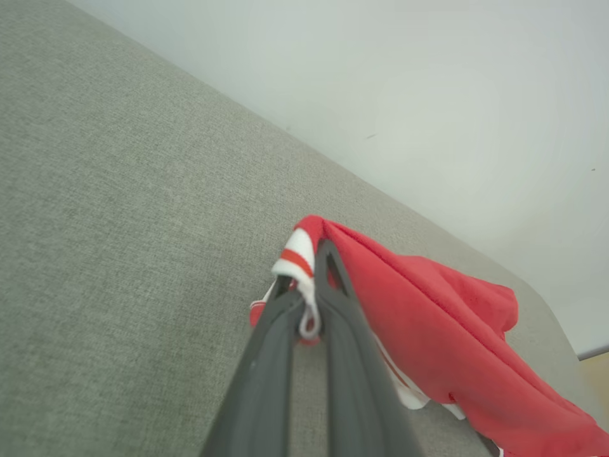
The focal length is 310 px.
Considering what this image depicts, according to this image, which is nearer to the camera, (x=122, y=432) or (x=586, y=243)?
(x=122, y=432)

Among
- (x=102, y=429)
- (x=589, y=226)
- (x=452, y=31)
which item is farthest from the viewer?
(x=589, y=226)

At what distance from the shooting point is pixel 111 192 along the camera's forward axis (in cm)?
17.8

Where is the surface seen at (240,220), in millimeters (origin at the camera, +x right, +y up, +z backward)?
(-45, 5, -221)

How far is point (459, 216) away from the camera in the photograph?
65.9 centimetres

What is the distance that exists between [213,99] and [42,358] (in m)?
0.264

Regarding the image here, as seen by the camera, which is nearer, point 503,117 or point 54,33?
point 54,33

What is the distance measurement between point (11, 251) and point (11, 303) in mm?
25

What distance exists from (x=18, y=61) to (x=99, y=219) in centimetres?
13.5

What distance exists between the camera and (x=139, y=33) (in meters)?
0.442

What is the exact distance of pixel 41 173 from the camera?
161 mm

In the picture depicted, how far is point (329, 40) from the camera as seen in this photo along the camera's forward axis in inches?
17.62

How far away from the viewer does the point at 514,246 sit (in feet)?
2.346

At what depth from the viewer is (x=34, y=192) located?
0.154 m

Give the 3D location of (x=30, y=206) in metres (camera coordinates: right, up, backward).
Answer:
(-0.134, 0.011, -0.149)

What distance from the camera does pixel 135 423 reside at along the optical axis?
0.124 meters

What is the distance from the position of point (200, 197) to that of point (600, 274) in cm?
102.6

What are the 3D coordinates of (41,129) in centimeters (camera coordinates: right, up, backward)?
(-15.2, 5.7, -17.6)

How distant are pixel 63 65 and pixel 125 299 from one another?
18.6cm

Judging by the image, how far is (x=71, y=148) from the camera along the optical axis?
18.0 centimetres

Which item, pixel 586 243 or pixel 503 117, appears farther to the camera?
pixel 586 243

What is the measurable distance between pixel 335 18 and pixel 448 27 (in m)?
0.157

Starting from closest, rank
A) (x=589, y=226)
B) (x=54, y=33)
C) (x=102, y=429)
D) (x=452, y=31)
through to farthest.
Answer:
(x=102, y=429)
(x=54, y=33)
(x=452, y=31)
(x=589, y=226)
